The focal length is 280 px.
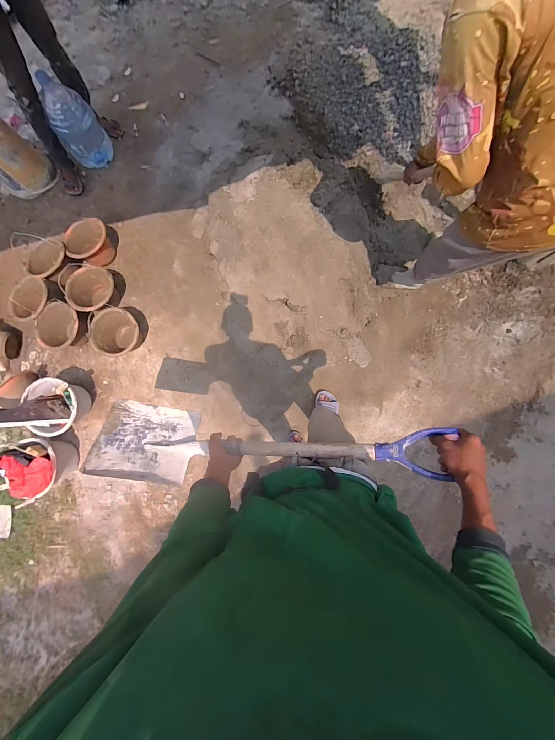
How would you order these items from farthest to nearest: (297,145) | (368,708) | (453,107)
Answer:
(297,145) > (453,107) > (368,708)

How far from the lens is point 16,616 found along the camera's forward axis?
148.1 cm

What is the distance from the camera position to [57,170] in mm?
1737

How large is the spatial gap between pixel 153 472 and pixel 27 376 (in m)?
1.209

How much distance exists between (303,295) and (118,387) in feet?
3.811

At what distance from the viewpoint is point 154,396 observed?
62.70 inches

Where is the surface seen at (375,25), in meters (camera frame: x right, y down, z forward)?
(0.594, -2.085, 1.717)

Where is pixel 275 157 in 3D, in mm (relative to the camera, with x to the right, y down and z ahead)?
(-10, -1117, 1494)

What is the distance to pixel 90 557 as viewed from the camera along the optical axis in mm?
1480

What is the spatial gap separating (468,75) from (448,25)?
9.0 centimetres

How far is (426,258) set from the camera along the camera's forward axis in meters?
1.050

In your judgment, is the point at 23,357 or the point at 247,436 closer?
the point at 247,436

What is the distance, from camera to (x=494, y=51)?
517 millimetres

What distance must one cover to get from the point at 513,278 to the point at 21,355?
9.242 feet

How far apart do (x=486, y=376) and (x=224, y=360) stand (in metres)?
1.400

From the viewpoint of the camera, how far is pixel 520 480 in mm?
1416

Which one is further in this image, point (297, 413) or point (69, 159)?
point (69, 159)

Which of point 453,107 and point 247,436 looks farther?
point 247,436

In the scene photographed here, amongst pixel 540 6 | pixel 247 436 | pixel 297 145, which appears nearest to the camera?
pixel 540 6

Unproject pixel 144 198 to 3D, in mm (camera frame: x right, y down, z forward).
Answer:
(-832, -1066, 1769)

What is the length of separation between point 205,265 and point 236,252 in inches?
10.19

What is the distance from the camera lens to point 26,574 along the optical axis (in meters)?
1.528

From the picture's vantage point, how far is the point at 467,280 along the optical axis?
4.962ft
